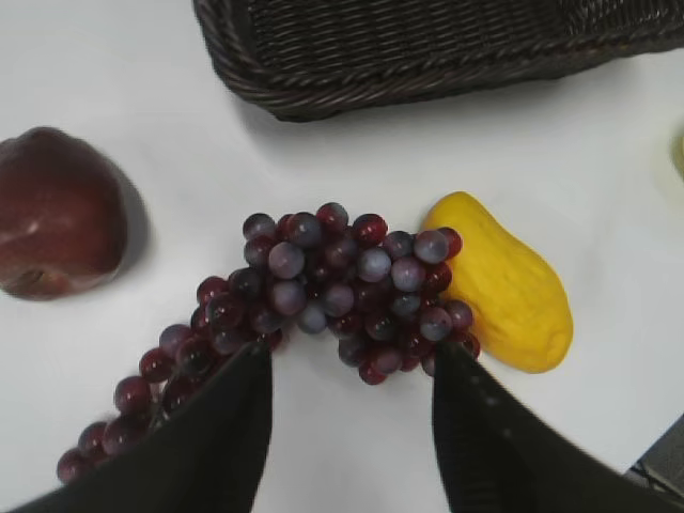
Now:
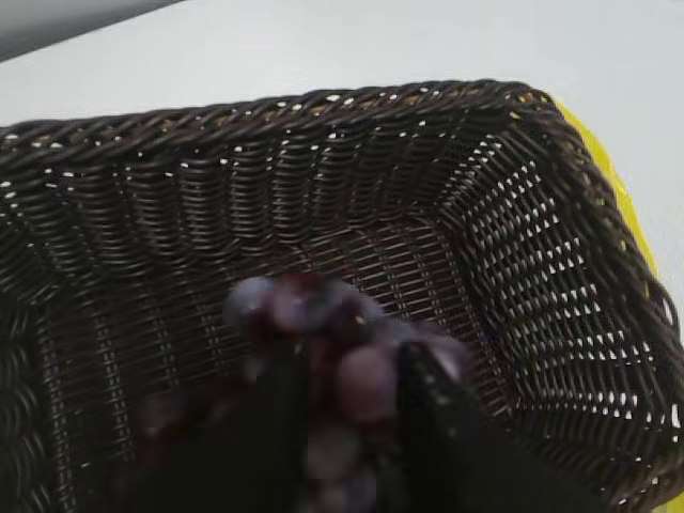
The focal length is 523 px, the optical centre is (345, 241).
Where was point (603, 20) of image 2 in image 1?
out of view
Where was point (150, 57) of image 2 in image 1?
out of view
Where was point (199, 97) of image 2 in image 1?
out of view
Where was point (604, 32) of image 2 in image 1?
out of view
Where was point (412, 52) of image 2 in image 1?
out of view
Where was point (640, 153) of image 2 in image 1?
out of view
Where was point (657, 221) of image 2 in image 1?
out of view
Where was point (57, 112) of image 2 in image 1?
out of view
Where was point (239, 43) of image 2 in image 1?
out of view
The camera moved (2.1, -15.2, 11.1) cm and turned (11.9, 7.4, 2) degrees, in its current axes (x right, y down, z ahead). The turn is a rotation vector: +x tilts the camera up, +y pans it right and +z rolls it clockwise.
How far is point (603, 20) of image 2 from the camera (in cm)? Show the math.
In image 1: out of view, so can't triangulate
Depth by eye ≈ 45.3 cm
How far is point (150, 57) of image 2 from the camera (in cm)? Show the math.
In image 1: out of view, so can't triangulate
Depth by eye ≈ 31.6 cm
